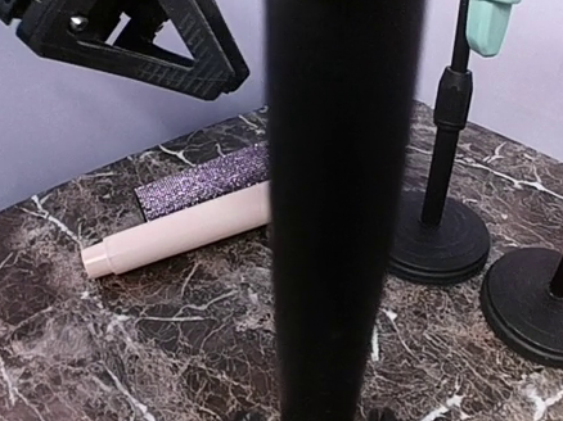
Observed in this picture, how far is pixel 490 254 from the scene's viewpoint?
340 millimetres

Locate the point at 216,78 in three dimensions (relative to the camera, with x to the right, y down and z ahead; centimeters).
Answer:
(-2.5, -5.1, 16.4)

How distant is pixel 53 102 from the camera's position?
0.450 metres

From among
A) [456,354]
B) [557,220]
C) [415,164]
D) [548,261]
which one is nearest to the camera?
[456,354]

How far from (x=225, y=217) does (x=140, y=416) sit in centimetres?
17.0

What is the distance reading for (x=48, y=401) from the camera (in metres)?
0.239

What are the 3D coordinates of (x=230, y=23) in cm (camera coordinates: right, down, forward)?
(-7.1, -25.2, 55.7)

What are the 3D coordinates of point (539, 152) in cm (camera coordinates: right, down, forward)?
(34.2, -7.8, 51.3)

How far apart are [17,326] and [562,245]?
1.523 feet

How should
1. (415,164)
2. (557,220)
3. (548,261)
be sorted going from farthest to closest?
(415,164), (557,220), (548,261)

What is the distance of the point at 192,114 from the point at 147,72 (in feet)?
1.424

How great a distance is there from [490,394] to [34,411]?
28.9 cm

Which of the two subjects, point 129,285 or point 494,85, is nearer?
point 129,285

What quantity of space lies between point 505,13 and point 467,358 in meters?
0.214

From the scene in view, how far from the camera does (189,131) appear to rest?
59.1cm

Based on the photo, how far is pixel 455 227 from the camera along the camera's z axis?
0.344 meters

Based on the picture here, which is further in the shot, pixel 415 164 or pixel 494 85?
pixel 494 85

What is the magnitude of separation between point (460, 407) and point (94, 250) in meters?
0.282

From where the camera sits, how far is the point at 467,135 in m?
0.518

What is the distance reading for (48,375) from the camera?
256 mm

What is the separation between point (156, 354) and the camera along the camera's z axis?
10.80 inches

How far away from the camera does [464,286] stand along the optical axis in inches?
12.32

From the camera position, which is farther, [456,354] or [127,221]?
[127,221]
